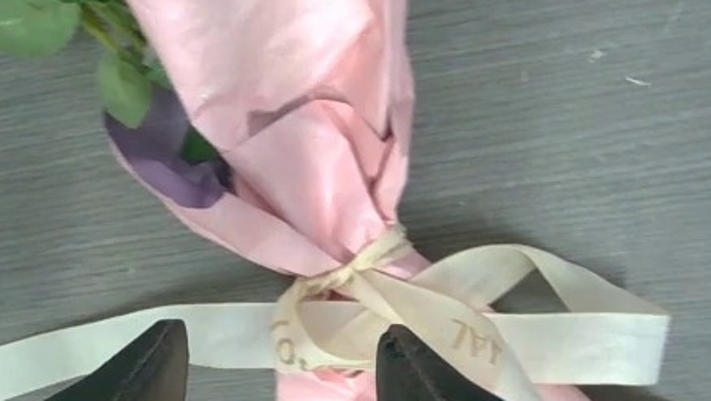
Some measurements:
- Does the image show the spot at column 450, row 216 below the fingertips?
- No.
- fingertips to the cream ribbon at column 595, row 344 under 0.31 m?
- Yes.
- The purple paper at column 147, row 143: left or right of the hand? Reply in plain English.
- To reach the purple paper at column 147, row 143, the hand has to go left.
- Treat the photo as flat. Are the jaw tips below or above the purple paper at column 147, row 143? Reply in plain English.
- The jaw tips appear below the purple paper at column 147, row 143 in the photo.
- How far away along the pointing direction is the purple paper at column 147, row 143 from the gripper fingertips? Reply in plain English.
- The purple paper at column 147, row 143 lies ahead of the gripper tips, along the gripper axis, by 9.9 cm.
